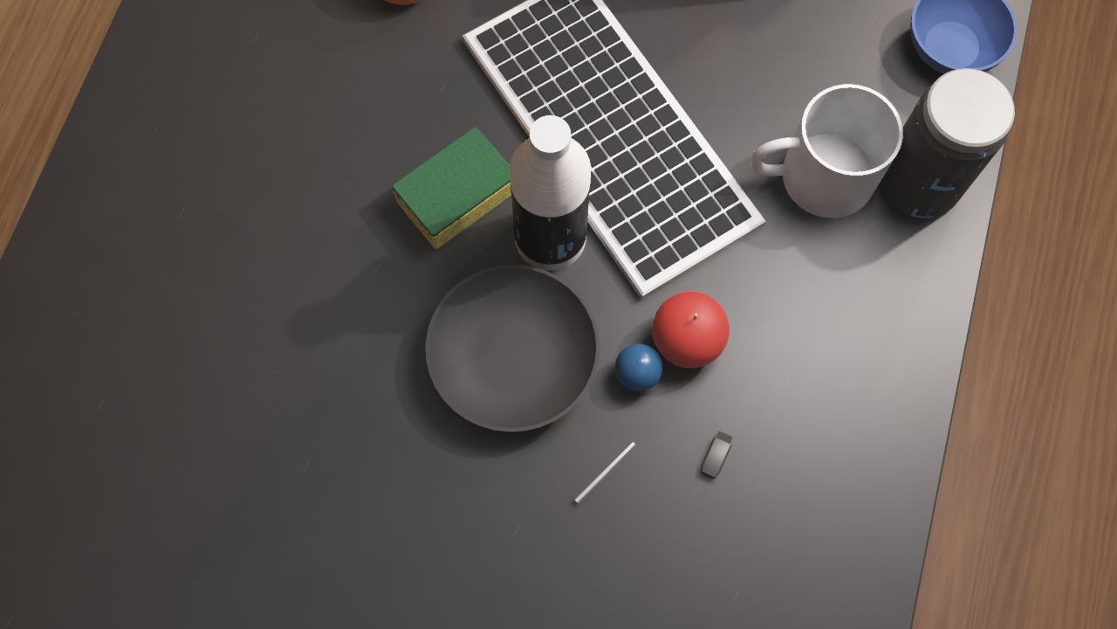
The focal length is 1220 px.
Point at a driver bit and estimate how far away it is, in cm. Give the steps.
Location: (604, 472)
Opposite edges: (575, 501), (634, 443)
Size in pixels = sqrt((634 - 575)^2 + (501 - 443)^2) = 83 px
True size: about 6.9 cm
Distance from the camera = focal length * true size / size in pixels = 1220 * 6.9 / 83 = 101.4 cm
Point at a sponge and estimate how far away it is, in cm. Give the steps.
Location: (454, 187)
Opposite edges: (411, 219), (500, 154)
Size in pixels = sqrt((500 - 411)^2 + (219 - 154)^2) = 110 px
True size: about 9.6 cm
Distance from the camera = focal length * true size / size in pixels = 1220 * 9.6 / 110 = 106.5 cm
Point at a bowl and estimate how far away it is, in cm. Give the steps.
Location: (962, 33)
Opposite edges: (911, 37), (1016, 37)
Size in pixels = 1016 - 911 = 105 px
True size: about 9.2 cm
Distance from the camera = focal length * true size / size in pixels = 1220 * 9.2 / 105 = 106.9 cm
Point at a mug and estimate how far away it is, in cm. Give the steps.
Location: (841, 141)
Opposite edges: (791, 196), (887, 100)
Size in pixels = sqrt((887 - 791)^2 + (196 - 100)^2) = 136 px
True size: about 11.5 cm
Distance from the camera = focal length * true size / size in pixels = 1220 * 11.5 / 136 = 103.2 cm
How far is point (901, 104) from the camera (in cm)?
111.6
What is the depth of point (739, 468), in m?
1.009
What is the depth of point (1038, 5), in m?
2.102
